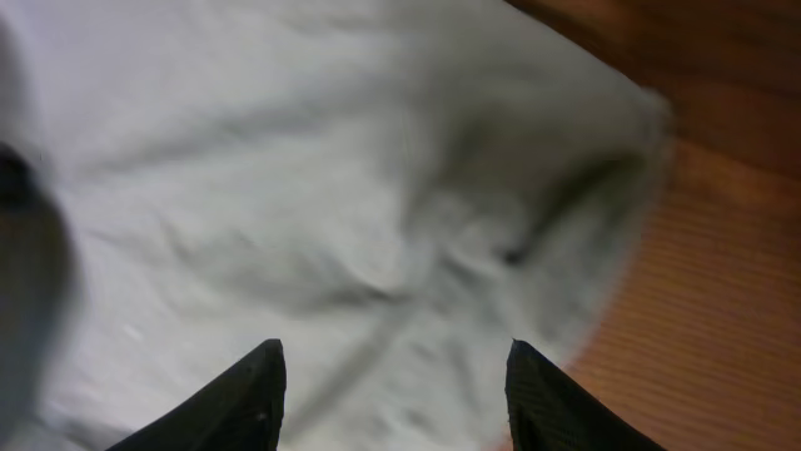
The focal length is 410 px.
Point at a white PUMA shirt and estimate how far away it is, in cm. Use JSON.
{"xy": [348, 174], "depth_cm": 18.9}
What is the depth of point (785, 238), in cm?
17.4
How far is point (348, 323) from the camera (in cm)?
19.8
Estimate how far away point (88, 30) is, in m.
0.192
